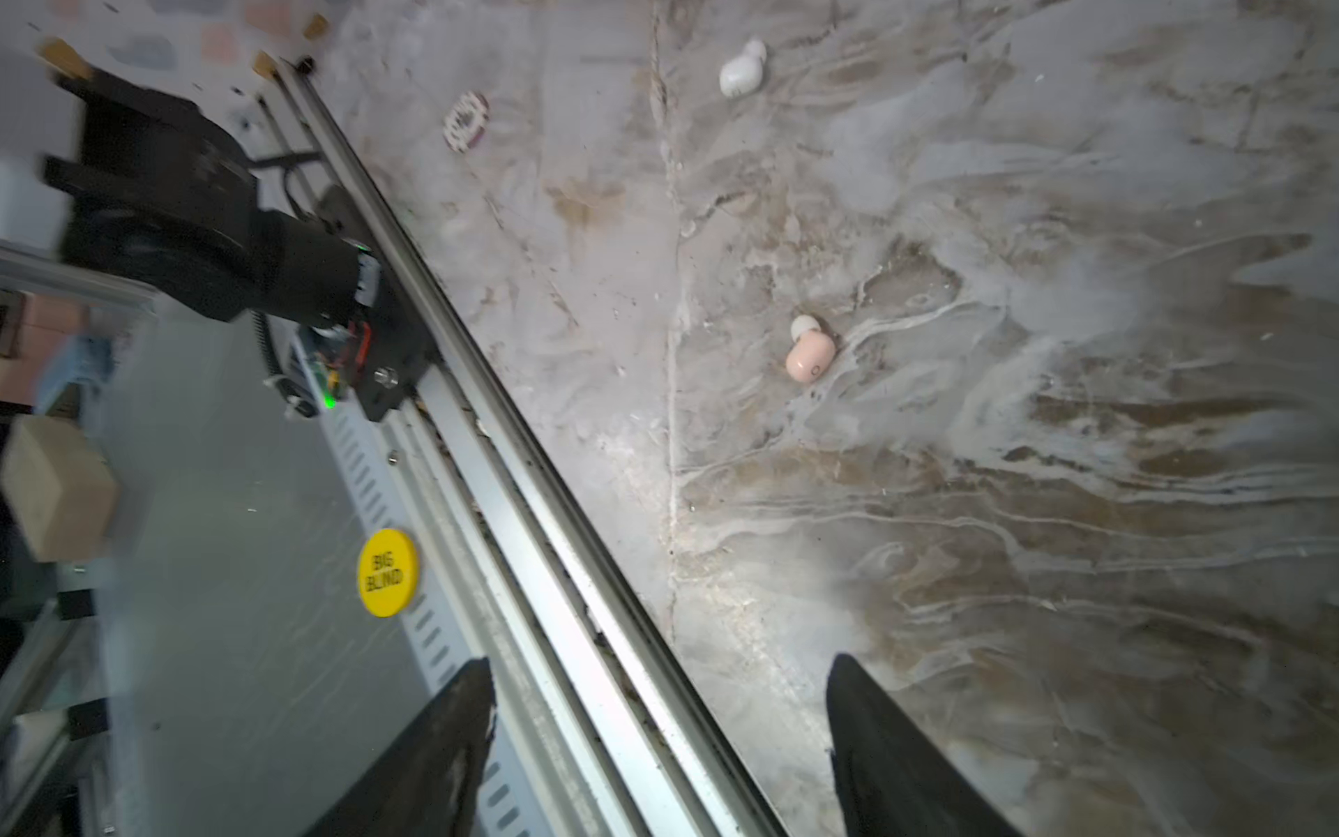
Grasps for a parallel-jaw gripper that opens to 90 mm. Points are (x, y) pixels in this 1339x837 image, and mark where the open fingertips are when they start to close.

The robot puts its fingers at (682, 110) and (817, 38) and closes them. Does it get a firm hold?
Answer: Yes

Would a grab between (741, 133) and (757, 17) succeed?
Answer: Yes

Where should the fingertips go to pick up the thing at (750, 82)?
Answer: [[711, 84], [783, 75]]

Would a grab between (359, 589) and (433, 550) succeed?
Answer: Yes

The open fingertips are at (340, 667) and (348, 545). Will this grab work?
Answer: No

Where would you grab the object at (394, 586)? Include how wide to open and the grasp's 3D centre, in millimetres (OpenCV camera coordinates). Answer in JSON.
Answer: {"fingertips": [[394, 512], [395, 633]], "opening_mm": 69, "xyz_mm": [-168, 93, 297]}

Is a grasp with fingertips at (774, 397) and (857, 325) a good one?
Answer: Yes

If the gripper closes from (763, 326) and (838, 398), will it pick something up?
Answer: Yes

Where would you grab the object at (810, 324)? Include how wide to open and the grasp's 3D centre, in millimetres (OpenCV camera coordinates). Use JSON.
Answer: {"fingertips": [[769, 349], [862, 355]], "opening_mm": 40, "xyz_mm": [67, -26, 205]}

